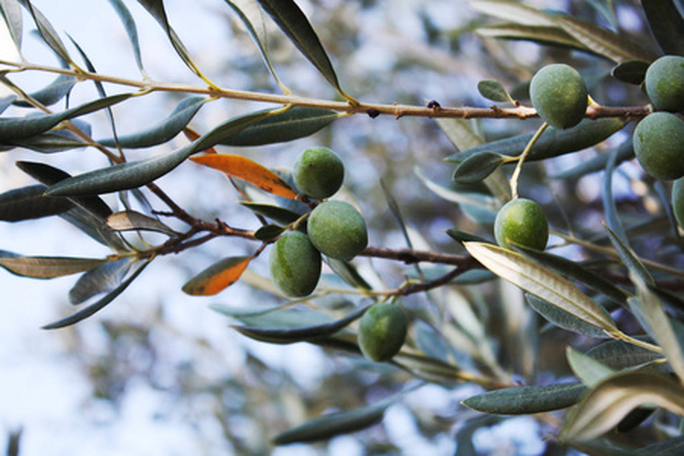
the narrow pointed leaf at <146, 166> z distance from camera - 27.1 centimeters.
camera range to the spot at pixel <6, 0> - 29.5 centimeters.
the olive fruit cluster at <319, 227> to the narrow pointed leaf at <146, 166> straight line - 5.4 centimeters.
the small unripe olive at <295, 265> depth (from camera) - 28.5 centimeters.
d(the small unripe olive at <295, 265>, the olive stem at <522, 160>) - 7.5 centimeters.
